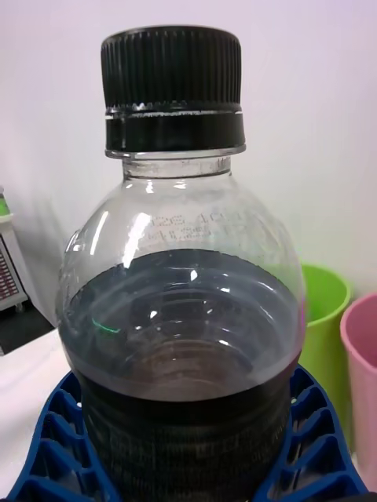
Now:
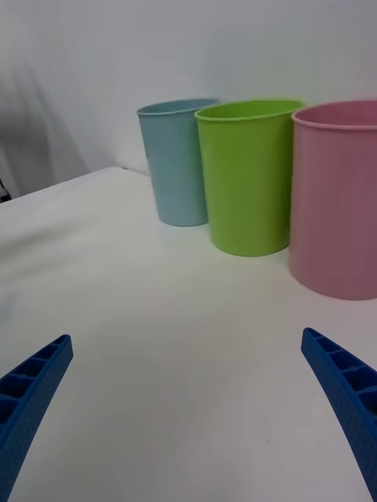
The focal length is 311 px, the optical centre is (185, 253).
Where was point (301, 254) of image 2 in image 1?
out of view
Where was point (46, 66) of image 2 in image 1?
[59, 198]
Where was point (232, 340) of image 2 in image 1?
out of view
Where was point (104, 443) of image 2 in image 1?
out of view
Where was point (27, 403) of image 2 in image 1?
on the gripper
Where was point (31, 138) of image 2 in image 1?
[47, 256]
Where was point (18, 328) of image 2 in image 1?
out of view
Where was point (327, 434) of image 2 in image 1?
out of view
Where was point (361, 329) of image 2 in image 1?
out of view
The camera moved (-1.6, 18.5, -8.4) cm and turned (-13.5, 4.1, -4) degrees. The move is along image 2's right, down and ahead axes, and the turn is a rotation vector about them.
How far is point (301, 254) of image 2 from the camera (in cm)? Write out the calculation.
In image 1: out of view, so can't triangulate
Estimated depth ≈ 42.2 cm
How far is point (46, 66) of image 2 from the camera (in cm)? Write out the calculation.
In image 1: (59, 198)
Lens distortion: too large to triangulate
Estimated depth ≈ 109.0 cm
